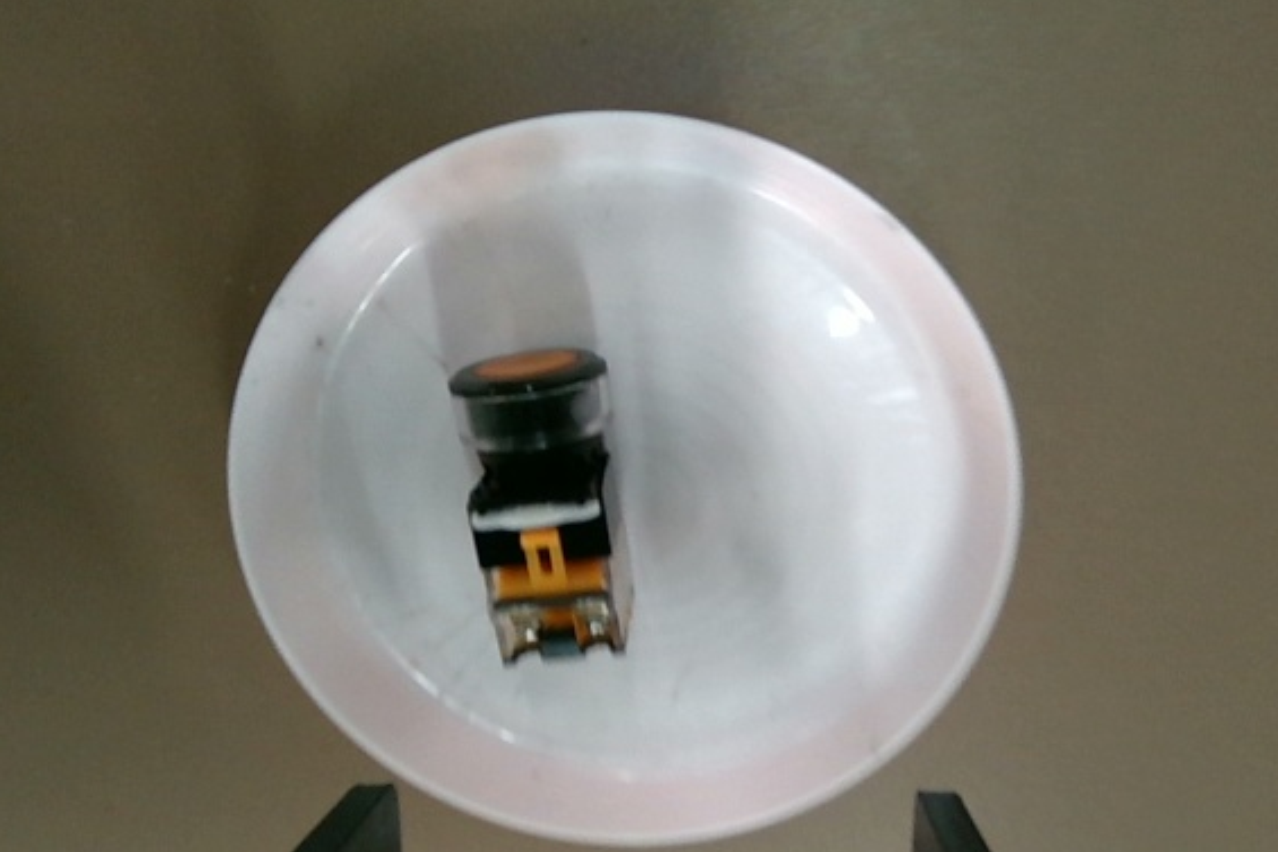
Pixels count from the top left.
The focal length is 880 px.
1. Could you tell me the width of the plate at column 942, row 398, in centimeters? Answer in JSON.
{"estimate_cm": 18.6}
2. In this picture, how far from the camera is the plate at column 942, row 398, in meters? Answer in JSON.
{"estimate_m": 0.208}
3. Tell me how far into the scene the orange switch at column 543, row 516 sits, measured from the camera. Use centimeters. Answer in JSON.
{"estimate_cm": 18.7}
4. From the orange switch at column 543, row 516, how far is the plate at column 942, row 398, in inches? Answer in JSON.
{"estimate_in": 3.8}
